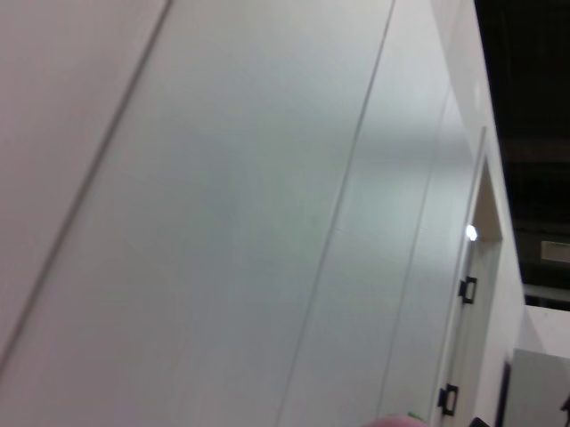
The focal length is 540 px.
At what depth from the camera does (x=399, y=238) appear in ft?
2.49

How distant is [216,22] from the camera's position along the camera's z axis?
1.210 ft

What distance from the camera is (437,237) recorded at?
0.94 meters

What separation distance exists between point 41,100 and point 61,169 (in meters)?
0.04

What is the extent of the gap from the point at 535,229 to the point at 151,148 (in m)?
4.88

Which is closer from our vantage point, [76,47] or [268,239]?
[76,47]

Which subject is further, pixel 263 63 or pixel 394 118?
pixel 394 118

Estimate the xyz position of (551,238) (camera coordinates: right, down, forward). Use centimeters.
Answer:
(226.2, 19.1, 454.9)

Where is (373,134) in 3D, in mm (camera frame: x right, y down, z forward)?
(110, -95, 635)

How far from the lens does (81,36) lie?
11.10 inches

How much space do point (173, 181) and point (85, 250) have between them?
0.07 meters

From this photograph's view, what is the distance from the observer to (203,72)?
1.184 ft

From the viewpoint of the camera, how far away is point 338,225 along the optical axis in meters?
0.57

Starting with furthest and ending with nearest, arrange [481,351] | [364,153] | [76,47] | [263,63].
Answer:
1. [481,351]
2. [364,153]
3. [263,63]
4. [76,47]

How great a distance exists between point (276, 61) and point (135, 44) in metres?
0.15

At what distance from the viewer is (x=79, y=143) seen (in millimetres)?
285

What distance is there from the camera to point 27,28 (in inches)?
10.09
